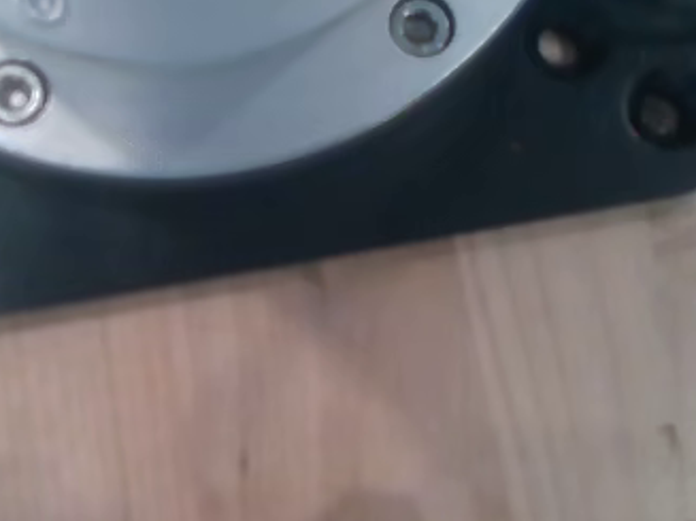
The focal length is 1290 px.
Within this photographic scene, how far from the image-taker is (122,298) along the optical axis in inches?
7.16

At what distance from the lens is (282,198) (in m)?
0.182

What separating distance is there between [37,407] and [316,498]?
0.133 feet

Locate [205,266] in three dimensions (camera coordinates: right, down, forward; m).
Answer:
(-0.020, 0.001, 0.180)

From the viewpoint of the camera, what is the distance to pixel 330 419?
18.3cm

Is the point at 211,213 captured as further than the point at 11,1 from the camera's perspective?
Yes

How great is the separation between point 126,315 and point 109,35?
4.1 cm

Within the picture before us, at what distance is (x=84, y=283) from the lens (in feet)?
0.584

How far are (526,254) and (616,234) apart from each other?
0.013 meters

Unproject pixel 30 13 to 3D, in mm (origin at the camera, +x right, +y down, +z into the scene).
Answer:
(-40, -31, 161)

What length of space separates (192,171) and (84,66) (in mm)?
20

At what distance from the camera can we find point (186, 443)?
0.592 ft

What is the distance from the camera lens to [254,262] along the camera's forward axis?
18.1cm

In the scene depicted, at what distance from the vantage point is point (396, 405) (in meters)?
0.184

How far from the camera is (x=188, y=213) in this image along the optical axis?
7.11 inches

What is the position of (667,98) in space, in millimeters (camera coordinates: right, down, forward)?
(46, -24, 191)

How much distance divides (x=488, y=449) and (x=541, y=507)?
11 mm

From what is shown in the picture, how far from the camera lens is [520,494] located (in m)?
0.184

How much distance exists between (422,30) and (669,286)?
0.171 ft

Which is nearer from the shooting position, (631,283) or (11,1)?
(11,1)
